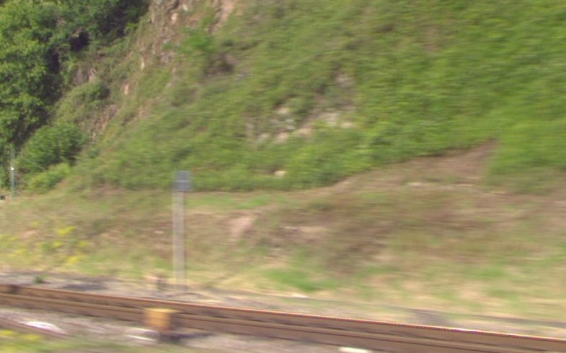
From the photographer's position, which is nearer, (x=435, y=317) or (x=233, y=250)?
(x=435, y=317)

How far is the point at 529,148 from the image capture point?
49.8 feet

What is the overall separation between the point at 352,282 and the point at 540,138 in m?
5.22

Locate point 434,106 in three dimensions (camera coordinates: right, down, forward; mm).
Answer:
(3616, -1628, 18253)

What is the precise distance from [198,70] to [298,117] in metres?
7.55

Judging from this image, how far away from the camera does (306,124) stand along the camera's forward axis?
21021 millimetres

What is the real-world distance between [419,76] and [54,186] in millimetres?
15289

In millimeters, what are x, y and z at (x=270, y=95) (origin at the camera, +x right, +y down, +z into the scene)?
(-426, -2342, 21530)

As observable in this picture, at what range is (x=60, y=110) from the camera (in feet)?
187

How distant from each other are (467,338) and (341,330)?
5.47ft

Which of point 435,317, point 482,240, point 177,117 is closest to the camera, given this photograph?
point 435,317

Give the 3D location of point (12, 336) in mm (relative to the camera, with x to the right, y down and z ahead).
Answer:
(-3522, 2007, 8775)

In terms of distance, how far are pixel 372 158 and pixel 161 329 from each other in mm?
10570

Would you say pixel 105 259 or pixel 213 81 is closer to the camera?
pixel 105 259

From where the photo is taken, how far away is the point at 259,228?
16.2 meters

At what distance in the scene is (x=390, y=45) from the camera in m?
20.8

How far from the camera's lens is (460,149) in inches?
670

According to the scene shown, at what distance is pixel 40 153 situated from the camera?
30.9 metres

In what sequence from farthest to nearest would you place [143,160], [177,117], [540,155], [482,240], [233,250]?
[177,117] → [143,160] → [233,250] → [540,155] → [482,240]

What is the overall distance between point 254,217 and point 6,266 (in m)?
7.61

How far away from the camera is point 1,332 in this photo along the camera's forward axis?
894cm

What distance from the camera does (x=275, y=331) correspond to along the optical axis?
8.86 m

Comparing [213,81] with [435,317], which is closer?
[435,317]
